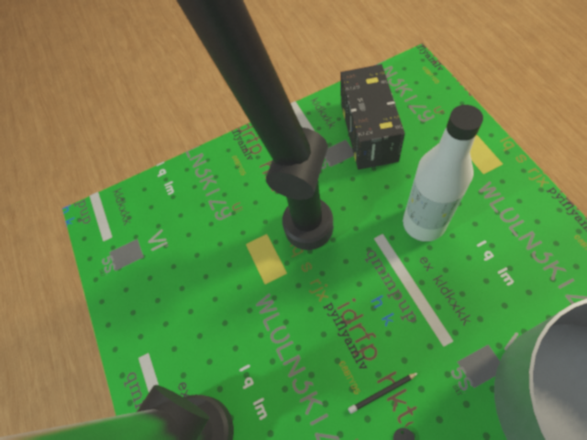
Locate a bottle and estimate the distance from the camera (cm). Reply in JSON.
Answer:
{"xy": [443, 176], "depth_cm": 45.3}

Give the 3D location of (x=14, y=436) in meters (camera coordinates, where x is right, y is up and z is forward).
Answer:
(-0.120, -0.093, 0.181)

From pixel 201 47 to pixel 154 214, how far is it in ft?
4.825

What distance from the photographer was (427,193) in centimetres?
48.4

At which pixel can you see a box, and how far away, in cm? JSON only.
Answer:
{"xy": [371, 116], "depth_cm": 60.3}

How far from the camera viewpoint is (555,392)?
19.29 inches

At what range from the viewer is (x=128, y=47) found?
1949mm

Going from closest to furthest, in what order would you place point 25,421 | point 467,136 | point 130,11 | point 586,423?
1. point 467,136
2. point 586,423
3. point 25,421
4. point 130,11

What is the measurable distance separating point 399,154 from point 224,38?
15.31 inches

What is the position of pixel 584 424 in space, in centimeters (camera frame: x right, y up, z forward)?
(32.6, -22.9, 47.3)

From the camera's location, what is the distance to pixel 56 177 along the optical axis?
166.9cm

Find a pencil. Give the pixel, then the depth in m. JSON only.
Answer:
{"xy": [381, 393], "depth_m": 0.507}

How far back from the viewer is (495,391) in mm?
496

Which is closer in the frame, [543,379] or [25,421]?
[543,379]

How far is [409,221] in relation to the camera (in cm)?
57.2

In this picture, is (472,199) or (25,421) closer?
(472,199)

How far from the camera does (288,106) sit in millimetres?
383

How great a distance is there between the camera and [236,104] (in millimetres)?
1729

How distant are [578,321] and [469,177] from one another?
0.228 meters

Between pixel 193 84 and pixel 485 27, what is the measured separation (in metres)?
1.251
